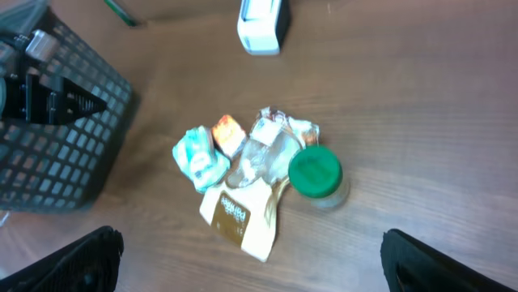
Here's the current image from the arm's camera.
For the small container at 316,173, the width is 61 mm.
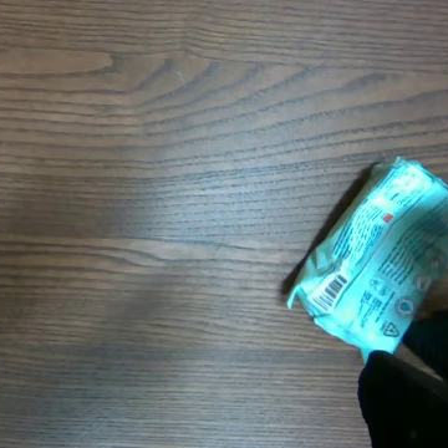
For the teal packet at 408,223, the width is 71 mm.
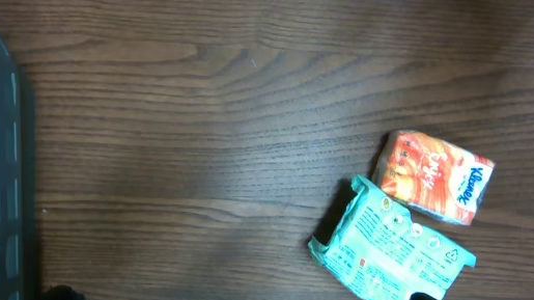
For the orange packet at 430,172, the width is 55 mm.
